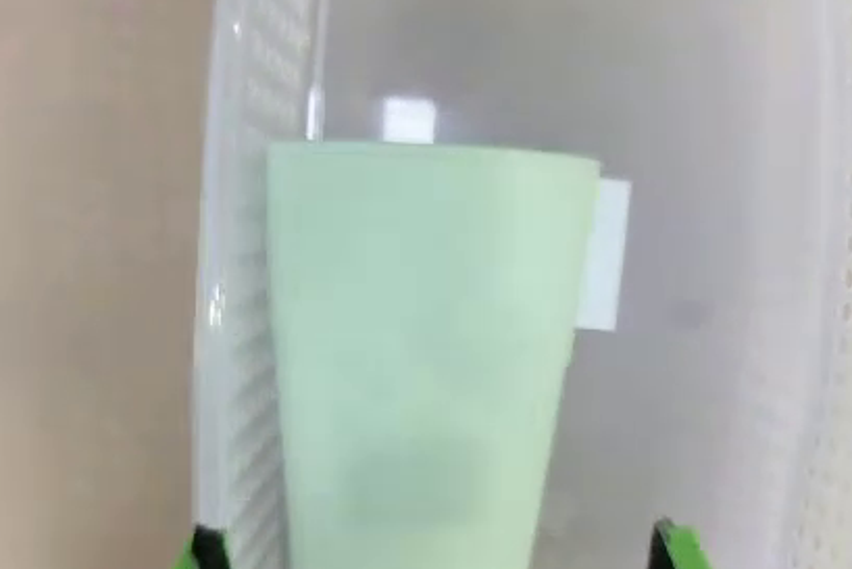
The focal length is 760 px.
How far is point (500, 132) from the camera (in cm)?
26.1
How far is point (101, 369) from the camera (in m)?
0.259
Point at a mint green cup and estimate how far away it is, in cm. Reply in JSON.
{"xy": [423, 449], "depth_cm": 16.9}
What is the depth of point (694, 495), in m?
0.266
